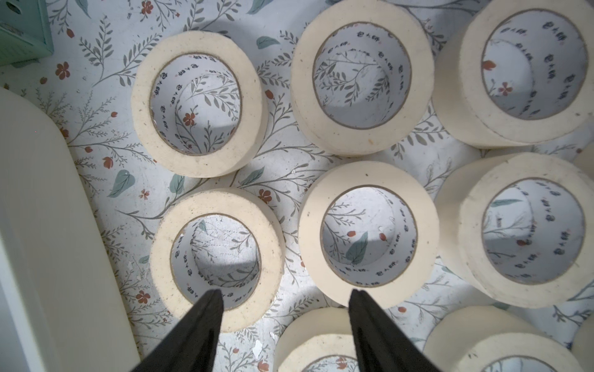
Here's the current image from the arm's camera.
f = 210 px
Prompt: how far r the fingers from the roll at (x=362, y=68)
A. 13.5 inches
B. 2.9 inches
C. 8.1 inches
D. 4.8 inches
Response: C

